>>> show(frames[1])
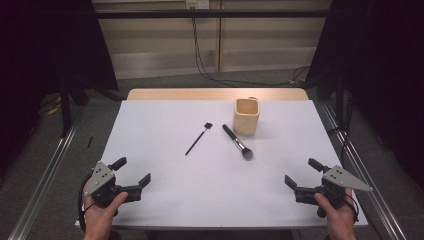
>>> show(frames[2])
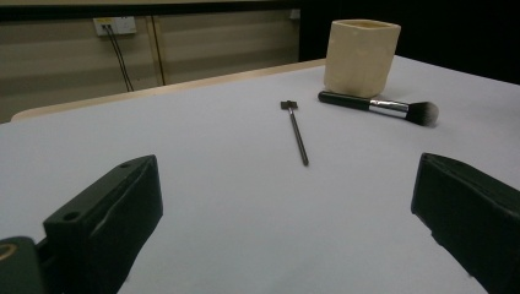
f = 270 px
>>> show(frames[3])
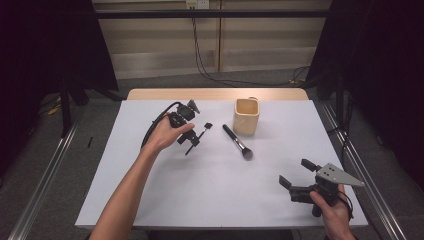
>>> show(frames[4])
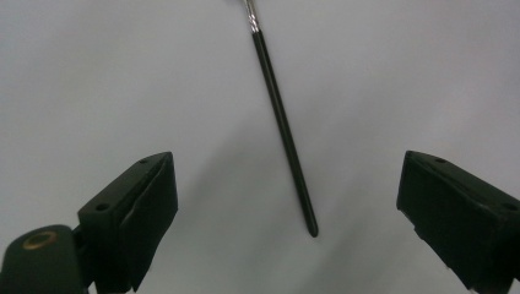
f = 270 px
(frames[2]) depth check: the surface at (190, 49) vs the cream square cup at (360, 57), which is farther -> the surface at (190, 49)
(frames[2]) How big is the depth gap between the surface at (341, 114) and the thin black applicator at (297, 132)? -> approximately 0.057 meters
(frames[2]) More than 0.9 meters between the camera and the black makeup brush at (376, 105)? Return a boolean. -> false
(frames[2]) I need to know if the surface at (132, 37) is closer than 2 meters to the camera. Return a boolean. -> true
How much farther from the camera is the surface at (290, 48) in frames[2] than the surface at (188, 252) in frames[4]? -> 1.729 meters
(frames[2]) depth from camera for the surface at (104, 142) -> approximately 0.308 meters
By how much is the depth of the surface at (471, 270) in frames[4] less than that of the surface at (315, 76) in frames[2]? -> 0.459 meters
